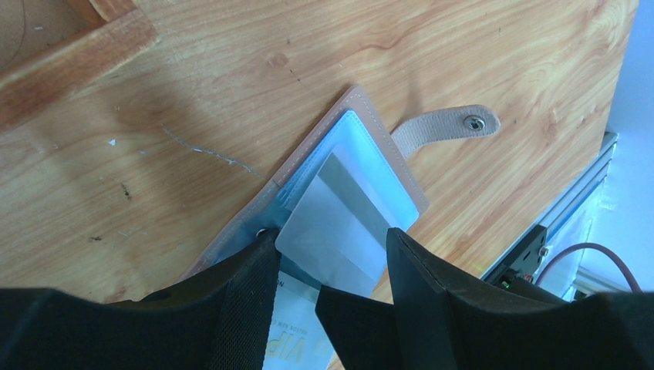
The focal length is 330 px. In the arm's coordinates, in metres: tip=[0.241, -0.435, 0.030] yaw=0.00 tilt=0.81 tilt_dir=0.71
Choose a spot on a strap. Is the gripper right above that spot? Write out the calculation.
Strap: pixel (462, 122)
Where the gripper would land: (323, 224)
Error right in the image ≈ 0.080 m
Error up in the image ≈ 0.041 m
Image right, in the arm's axes = (cos(yaw), sin(yaw)) = (cos(0.00), sin(0.00)) = (1.000, 0.000)
Image up, in the arm's axes = (-sin(yaw), cos(yaw)) = (0.000, 1.000)
Move = error right · image right + error up · image up = 0.080 · (1.000, 0.000) + 0.041 · (0.000, 1.000) = (0.080, 0.041) m
New position = tip + move = (0.241, -0.435) + (0.080, 0.041) = (0.321, -0.394) m
Distance to move = √(0.080² + 0.041²) = 0.090 m
Lined up (within 0.02 m)? 0.090 ≥ 0.02, so no
